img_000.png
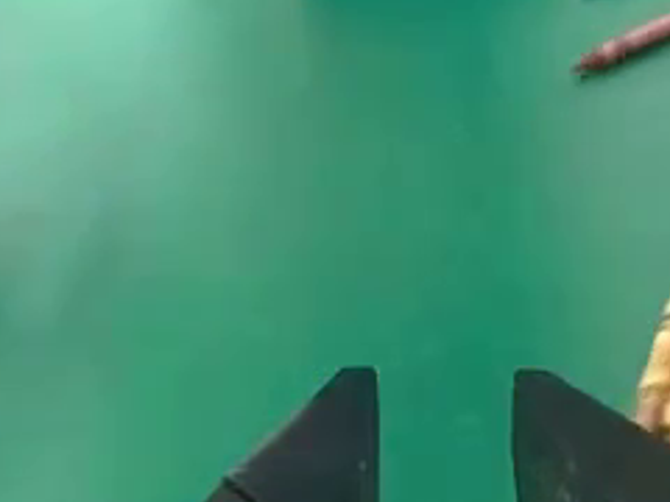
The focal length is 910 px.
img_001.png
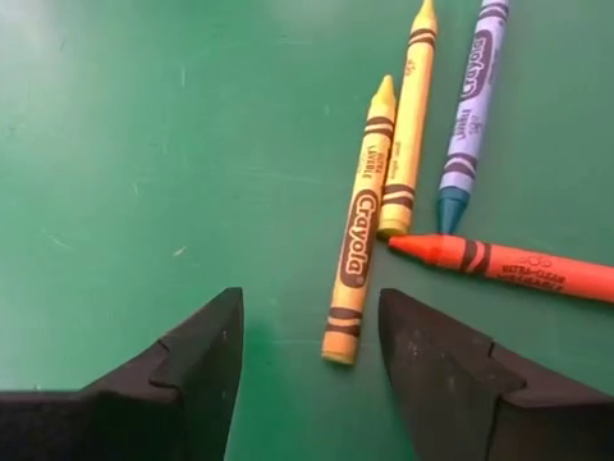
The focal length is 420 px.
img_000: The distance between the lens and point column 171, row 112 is seventeen inches.
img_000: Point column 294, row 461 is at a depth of three inches.
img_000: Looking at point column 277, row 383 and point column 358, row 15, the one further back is point column 358, row 15.
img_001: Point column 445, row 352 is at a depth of three inches.
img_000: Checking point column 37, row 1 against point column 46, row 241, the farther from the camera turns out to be point column 37, row 1.
